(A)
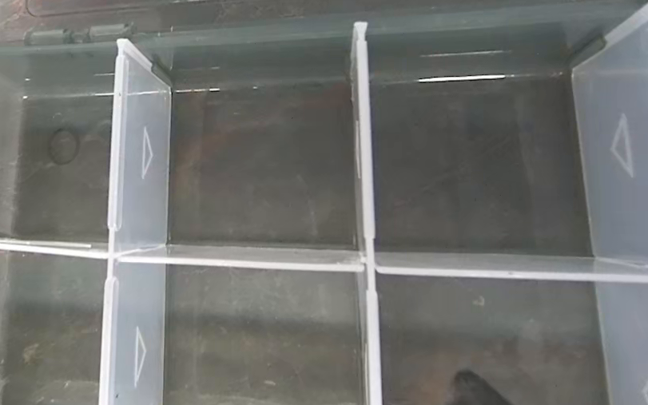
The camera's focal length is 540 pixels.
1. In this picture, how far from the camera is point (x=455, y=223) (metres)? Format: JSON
{"answer_m": 0.207}
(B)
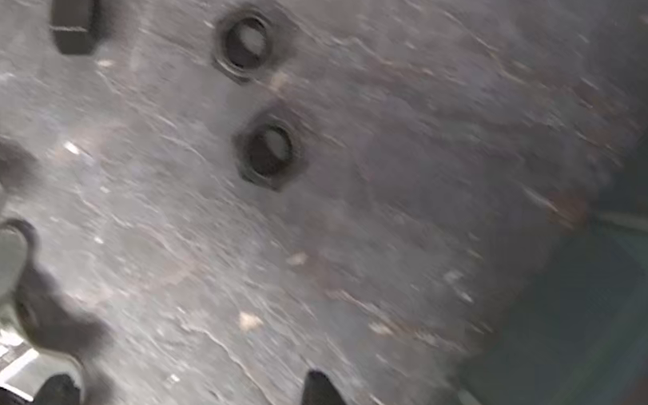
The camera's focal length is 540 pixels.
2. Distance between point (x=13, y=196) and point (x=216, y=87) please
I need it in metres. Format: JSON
{"answer_m": 0.074}
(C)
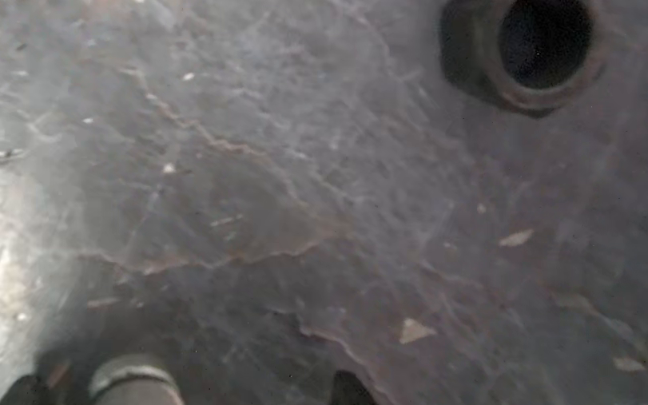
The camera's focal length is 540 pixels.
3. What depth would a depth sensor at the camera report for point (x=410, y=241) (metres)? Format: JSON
{"answer_m": 0.106}
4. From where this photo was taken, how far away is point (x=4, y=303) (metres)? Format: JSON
{"answer_m": 0.089}
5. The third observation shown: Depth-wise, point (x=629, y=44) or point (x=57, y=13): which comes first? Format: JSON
{"answer": "point (x=57, y=13)"}
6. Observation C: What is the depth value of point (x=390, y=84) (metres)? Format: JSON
{"answer_m": 0.097}
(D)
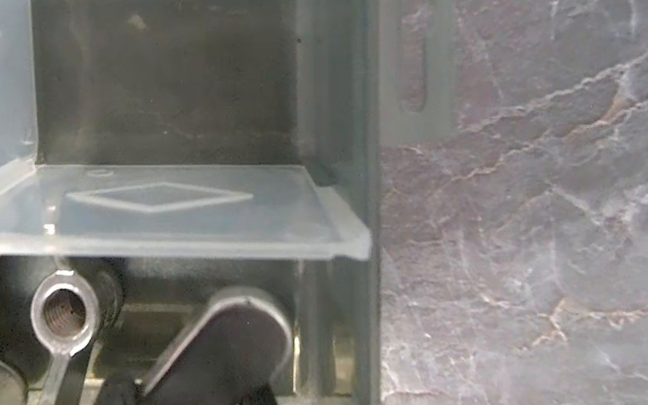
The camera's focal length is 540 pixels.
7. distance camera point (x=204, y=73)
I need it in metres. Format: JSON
{"answer_m": 0.130}
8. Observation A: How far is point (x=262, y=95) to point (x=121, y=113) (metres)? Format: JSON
{"answer_m": 0.070}
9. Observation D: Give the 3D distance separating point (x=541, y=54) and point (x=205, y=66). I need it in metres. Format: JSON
{"answer_m": 0.082}
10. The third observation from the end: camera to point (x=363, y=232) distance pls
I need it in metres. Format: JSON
{"answer_m": 0.185}
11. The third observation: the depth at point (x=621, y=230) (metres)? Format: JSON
{"answer_m": 0.116}
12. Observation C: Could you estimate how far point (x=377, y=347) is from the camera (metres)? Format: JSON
{"answer_m": 0.110}
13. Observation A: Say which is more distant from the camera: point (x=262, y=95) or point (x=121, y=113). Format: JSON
{"answer": "point (x=262, y=95)"}
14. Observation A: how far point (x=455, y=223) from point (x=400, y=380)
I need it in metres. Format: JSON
{"answer_m": 0.053}
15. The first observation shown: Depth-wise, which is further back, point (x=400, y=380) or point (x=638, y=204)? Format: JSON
{"answer": "point (x=400, y=380)"}
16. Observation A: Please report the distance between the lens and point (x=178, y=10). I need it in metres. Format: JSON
{"answer_m": 0.213}
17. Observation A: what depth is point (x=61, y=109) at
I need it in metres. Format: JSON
{"answer_m": 0.210}
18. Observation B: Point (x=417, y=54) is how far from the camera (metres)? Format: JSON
{"answer_m": 0.182}
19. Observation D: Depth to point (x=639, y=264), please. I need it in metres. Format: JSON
{"answer_m": 0.162}
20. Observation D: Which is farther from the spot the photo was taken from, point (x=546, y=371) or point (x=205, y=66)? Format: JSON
{"answer": "point (x=546, y=371)"}
